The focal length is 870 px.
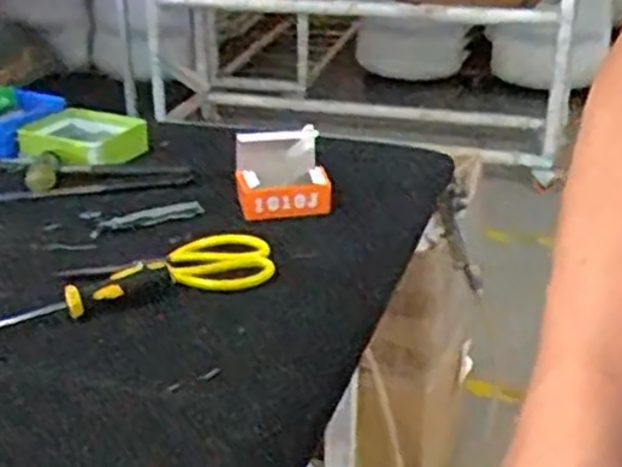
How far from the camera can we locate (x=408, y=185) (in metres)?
1.014

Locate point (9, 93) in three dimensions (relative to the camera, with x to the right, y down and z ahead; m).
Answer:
(-0.443, -0.206, 1.255)

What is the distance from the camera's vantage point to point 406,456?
54.97 inches

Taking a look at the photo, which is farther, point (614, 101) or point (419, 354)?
point (419, 354)

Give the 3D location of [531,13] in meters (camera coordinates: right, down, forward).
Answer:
(0.668, -0.667, 2.663)

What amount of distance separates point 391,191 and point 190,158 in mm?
290

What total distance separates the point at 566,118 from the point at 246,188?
2.036 metres

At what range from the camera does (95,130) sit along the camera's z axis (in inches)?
49.28

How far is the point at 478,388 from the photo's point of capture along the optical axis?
62.67 inches

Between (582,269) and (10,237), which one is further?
(10,237)

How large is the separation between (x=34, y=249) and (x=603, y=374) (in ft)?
2.373

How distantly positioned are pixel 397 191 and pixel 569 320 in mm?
651

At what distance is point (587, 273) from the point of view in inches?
14.42

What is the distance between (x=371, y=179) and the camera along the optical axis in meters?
1.028

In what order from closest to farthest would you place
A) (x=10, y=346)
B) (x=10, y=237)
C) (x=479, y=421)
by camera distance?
(x=10, y=346) → (x=10, y=237) → (x=479, y=421)

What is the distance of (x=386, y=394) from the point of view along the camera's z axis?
50.91 inches

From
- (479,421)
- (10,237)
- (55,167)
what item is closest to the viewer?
(10,237)

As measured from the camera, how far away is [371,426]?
1.384 metres

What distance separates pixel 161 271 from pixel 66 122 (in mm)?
464

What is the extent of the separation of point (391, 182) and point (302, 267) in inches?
6.85

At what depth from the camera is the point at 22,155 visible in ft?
3.775

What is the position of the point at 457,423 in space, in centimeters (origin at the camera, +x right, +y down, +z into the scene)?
(25.8, 33.4, 153.7)

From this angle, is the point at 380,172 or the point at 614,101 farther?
the point at 380,172
